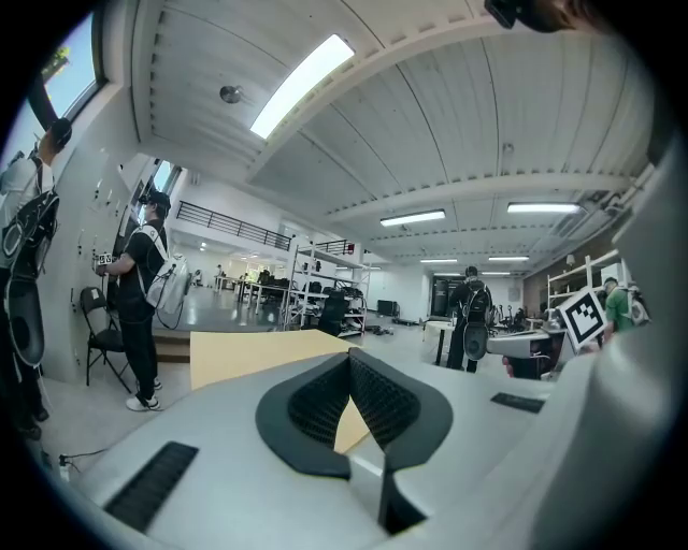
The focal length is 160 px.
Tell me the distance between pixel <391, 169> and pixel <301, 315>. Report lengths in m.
2.792 metres
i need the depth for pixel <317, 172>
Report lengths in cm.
219.2 centimetres
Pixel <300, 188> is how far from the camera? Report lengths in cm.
265.1 centimetres
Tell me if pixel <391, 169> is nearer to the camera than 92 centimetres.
No
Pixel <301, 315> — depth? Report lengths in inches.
113.8 inches
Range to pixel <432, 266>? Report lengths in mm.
5388 millimetres
